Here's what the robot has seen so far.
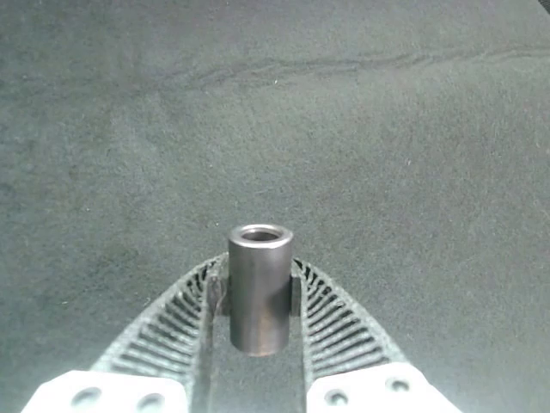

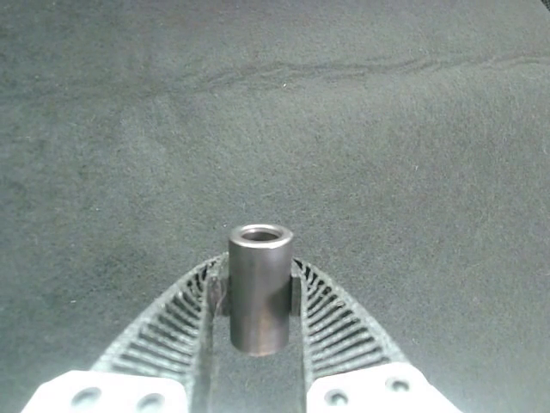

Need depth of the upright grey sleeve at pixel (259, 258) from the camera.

11.3 centimetres

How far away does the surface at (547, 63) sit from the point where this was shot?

33.2 centimetres

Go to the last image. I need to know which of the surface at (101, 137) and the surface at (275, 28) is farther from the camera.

The surface at (275, 28)

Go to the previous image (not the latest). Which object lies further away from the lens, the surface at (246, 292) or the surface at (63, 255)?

The surface at (63, 255)

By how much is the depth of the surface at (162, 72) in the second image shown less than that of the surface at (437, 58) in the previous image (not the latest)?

7.8 centimetres

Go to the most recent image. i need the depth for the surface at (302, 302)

10.9 centimetres

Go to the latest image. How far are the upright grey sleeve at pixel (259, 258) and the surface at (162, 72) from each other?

13.9 centimetres

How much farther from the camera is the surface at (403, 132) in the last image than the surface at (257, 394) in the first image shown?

8.4 centimetres

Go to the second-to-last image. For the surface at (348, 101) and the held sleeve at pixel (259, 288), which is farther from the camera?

The surface at (348, 101)

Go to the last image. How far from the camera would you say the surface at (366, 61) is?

26.3 centimetres

